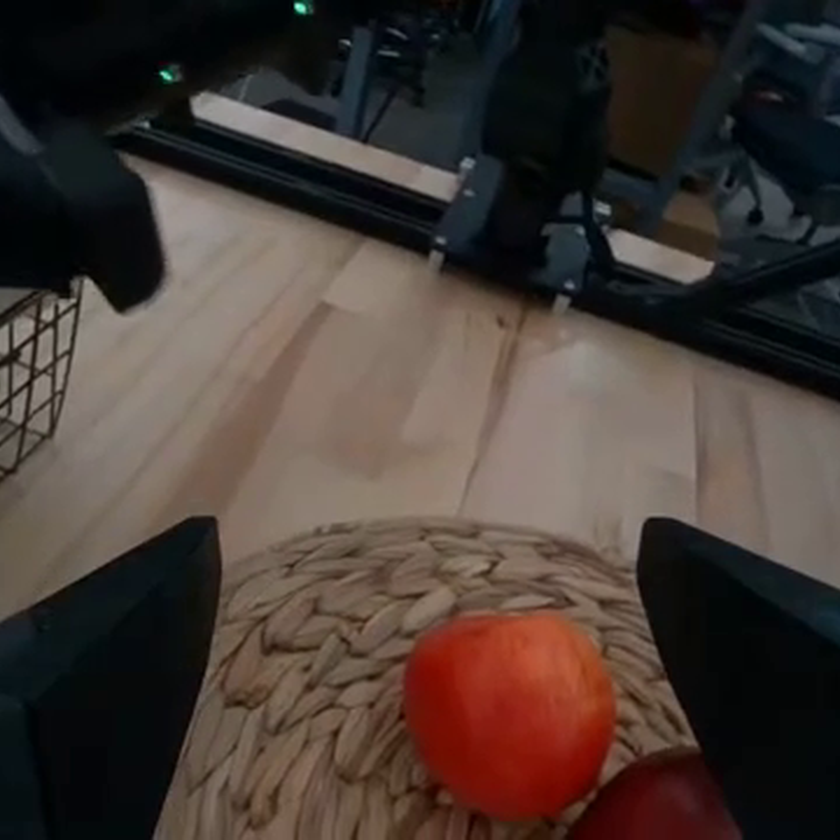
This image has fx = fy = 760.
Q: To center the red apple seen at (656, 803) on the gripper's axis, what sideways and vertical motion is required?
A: right 3.0 inches, then down 5.2 inches
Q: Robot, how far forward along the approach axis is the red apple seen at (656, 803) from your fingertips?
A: about 3.2 inches
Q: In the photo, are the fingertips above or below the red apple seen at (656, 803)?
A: above
